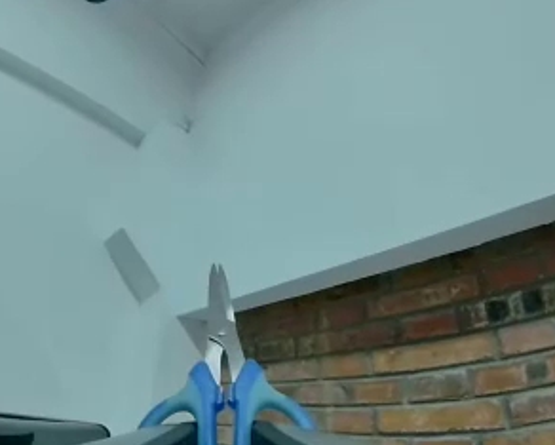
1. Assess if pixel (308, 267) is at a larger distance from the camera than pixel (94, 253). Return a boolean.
false
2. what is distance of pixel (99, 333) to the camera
685 mm
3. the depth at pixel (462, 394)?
413 mm
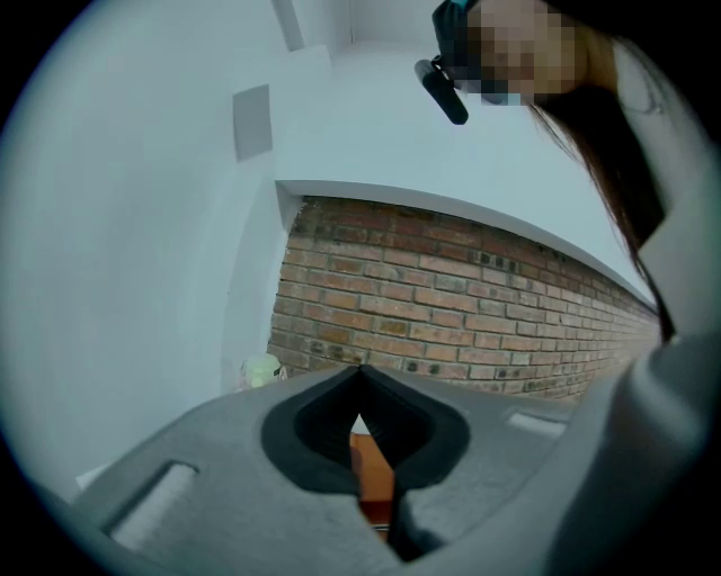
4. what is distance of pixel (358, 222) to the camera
591 mm
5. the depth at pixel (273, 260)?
556 mm
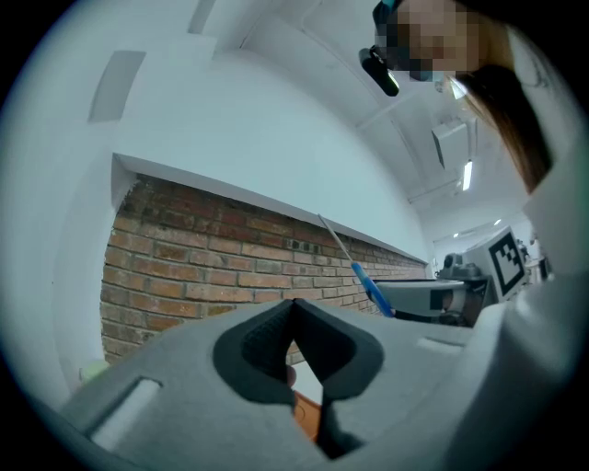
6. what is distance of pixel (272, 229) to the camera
620 mm
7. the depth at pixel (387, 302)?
116 mm
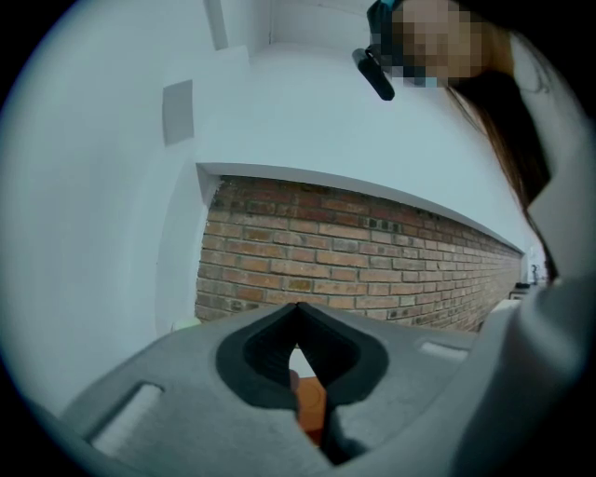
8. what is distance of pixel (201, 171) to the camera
472 mm
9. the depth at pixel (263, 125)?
472 mm
